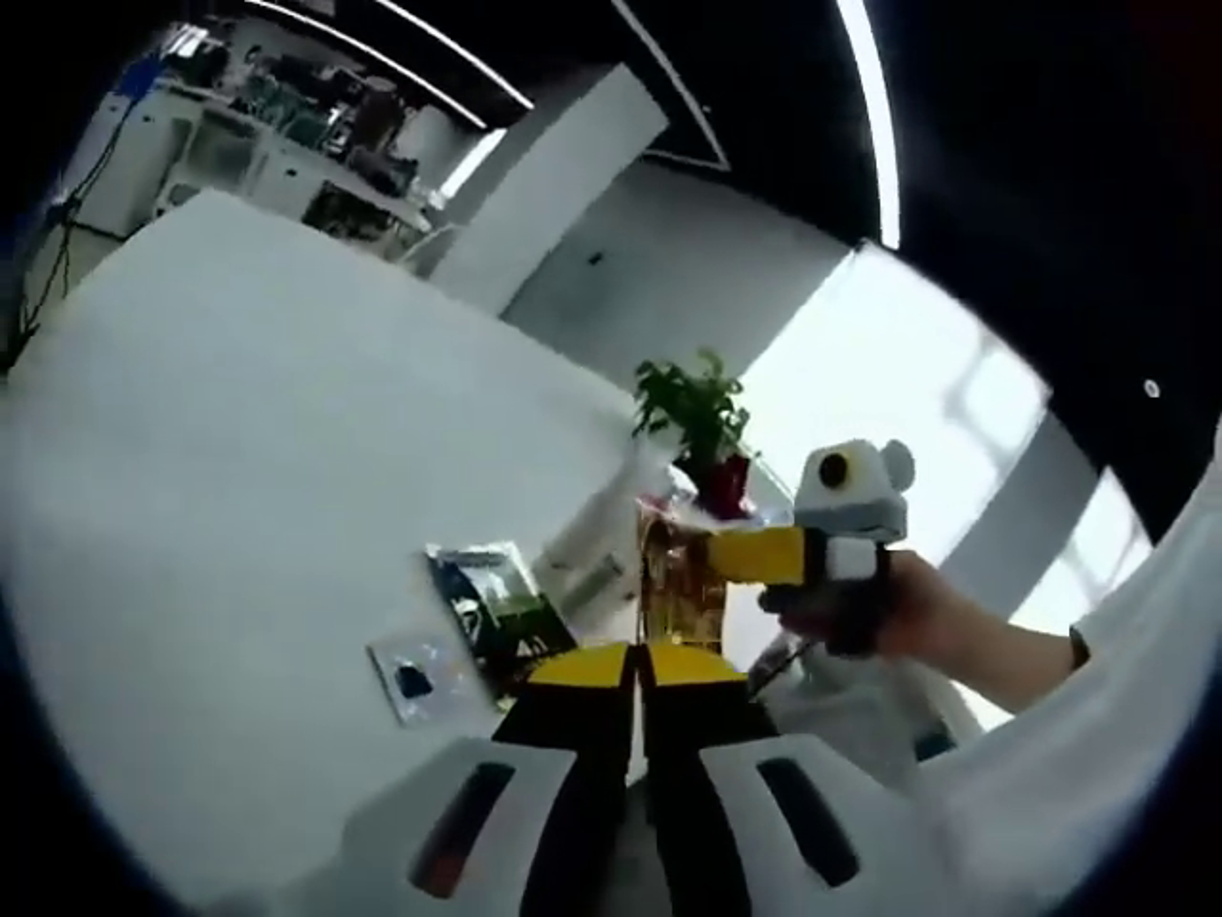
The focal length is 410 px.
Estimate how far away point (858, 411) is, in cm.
219.3
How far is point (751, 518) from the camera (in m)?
1.21
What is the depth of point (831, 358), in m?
2.31
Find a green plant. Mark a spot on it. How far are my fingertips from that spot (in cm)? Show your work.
Where the fingertips would meet: at (612, 614), depth ≈ 12.4 cm
Green plant: at (680, 400), depth ≈ 109.5 cm
Forward = object depth - fingertip depth = 109.5 - 12.4 = 97.1 cm
Right of the fingertips ≈ 16.8 cm
Down from the fingertips ≈ -20.9 cm
Straight-line distance = sqrt(forward^2 + right^2 + down^2) = sqrt(97.1^2 + 16.8^2 + (-20.9)^2) = 100.7 cm
